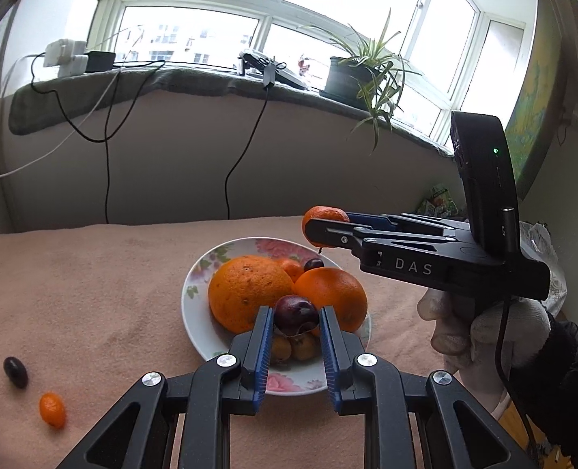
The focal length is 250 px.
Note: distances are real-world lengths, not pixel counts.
The distance from point [330, 131] to point [349, 140] is 5.8 centimeters.
The distance from point [306, 53] to point [293, 171] is 93.7 centimeters.
The distance from point [371, 103] to point [104, 117] is 45.8 centimeters.
The camera depth at point [104, 117] is 28.0 centimeters.
The estimated depth of point [349, 140] from the camera is 51.9 centimeters.
Relative to point [330, 131], point [437, 122] is further back by 117.1 centimeters.
From the viewpoint of this photo, point [306, 53] is 101.5 centimeters away.
Between point [293, 171] and point [371, 103], the more distant from the lens is point [293, 171].
